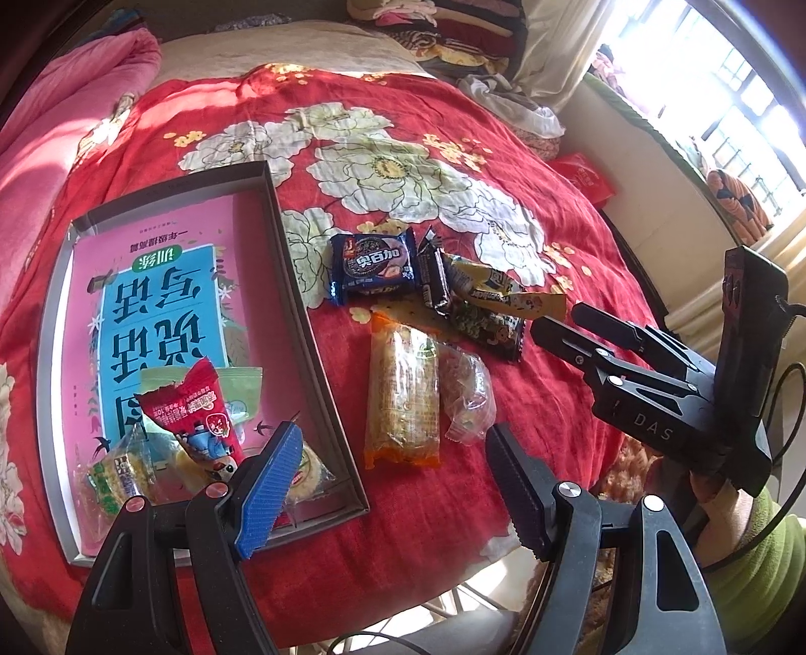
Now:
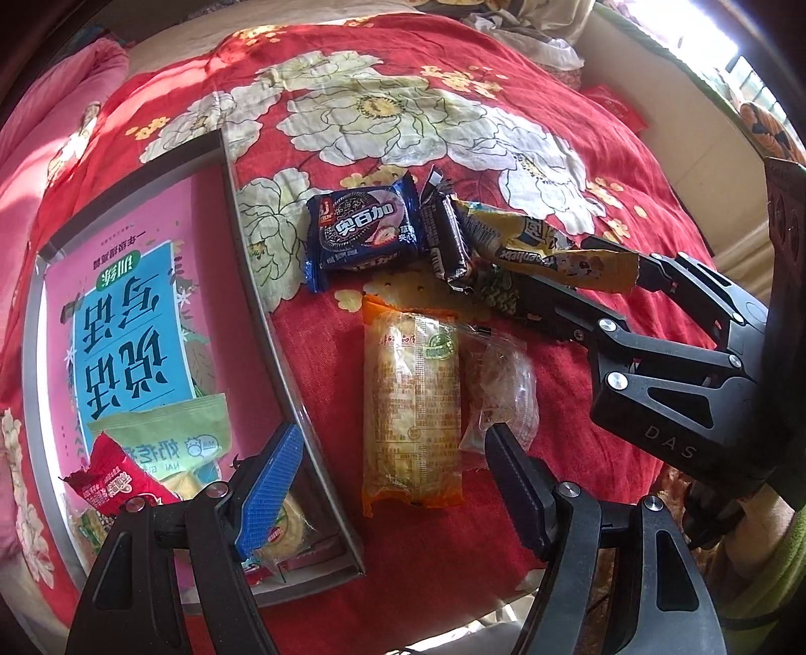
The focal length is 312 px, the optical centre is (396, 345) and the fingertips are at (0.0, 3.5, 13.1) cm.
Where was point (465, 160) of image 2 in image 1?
[451, 223]
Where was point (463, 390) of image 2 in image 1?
[440, 384]
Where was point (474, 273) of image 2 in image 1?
[451, 306]
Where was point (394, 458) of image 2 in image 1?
[393, 421]
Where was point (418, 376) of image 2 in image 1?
[411, 368]
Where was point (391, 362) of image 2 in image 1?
[393, 356]
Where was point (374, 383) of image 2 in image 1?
[379, 371]
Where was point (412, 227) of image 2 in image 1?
[412, 268]
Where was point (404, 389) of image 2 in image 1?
[401, 375]
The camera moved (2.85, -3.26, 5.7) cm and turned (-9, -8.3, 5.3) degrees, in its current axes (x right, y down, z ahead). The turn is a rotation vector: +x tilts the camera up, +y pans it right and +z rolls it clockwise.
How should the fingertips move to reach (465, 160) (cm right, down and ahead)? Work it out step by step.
Match in image 1: (451, 223)
Lens distortion: too large to triangulate
Depth by eye ≈ 19.1 cm
Right of the camera ≈ 5.0 cm
Down from the camera ≈ -13.3 cm
Offset = (right, down, depth) − fingertips = (5.0, -13.3, 19.1) − (0.0, 3.5, 13.1) = (5.0, -16.8, 6.0) cm
Between the fingers? no
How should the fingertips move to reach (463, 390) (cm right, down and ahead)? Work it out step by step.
Match in image 1: (440, 384)
Lens distortion: small
With the camera's turn undone = (440, 384) rotated by (9, 8.3, -5.3) degrees = (488, 329)
Parallax in y = 329 − 390 = -61 px
Pixels from centre = 329 − 345 = -16 px
Depth = (focal length × move down − pixels from centre × move ahead) ÷ parallax = (312 × (-3.26) − (-16) × 5.7) ÷ (-61) = (-1017.12 − (-91.2)) ÷ (-61) = -925.92 ÷ (-61) = 15.2 cm
Right of the camera = (x − centre x) × depth ÷ focal length = (463 − 396) × 15.2 ÷ 312 = 3.3 cm
Down from the camera = (y − centre y) × depth ÷ focal length = (390 − 345) × 15.2 ÷ 312 = 2.2 cm
Offset = (right, down, depth) − fingertips = (3.3, 2.2, 15.2) − (0.0, 3.5, 13.1) = (3.3, -1.3, 2.1) cm
Between the fingers? no
